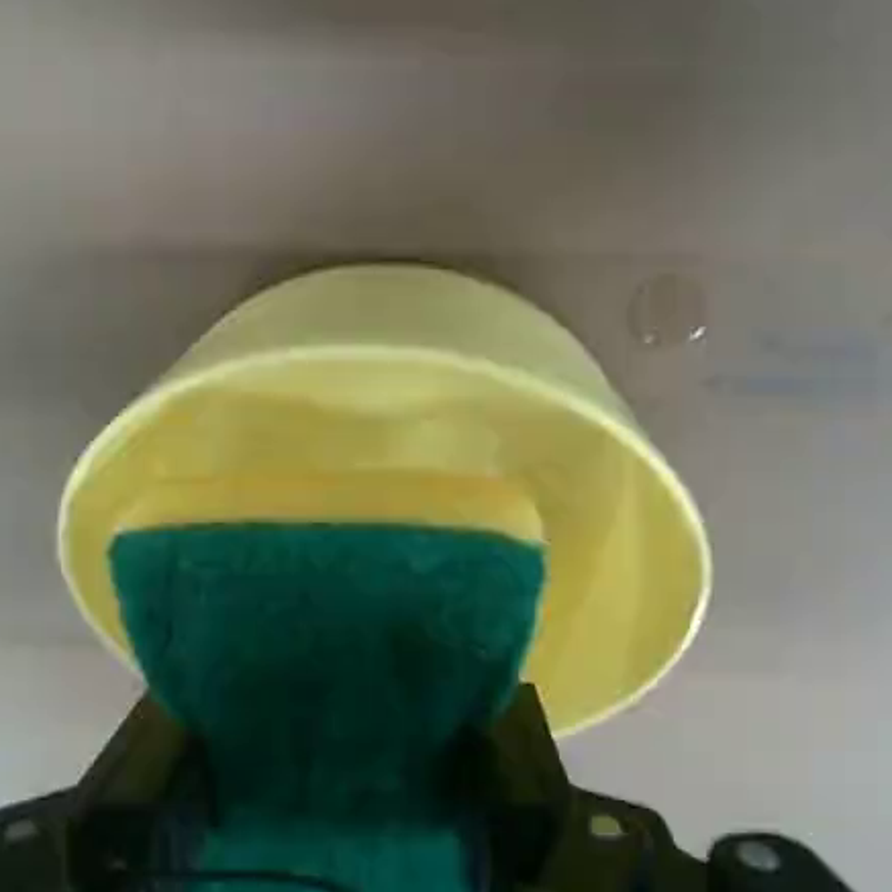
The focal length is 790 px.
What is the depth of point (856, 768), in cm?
27.1
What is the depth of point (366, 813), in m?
0.121
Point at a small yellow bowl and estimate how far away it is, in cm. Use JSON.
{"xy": [592, 499], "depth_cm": 16.5}
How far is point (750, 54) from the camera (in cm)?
12.1
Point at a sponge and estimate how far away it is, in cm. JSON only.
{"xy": [329, 643], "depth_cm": 11.2}
